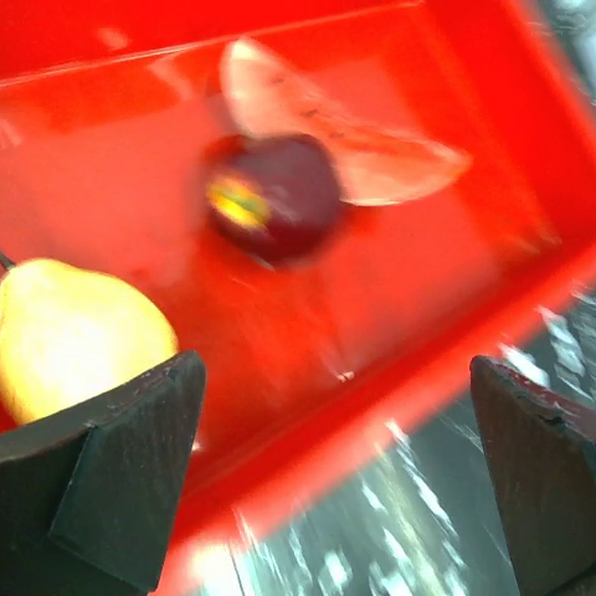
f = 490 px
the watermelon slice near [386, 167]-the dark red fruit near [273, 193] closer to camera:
the dark red fruit
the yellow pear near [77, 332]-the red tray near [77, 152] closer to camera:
the yellow pear
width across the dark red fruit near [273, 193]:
7.3 cm
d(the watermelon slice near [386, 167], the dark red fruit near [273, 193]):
8.3 cm
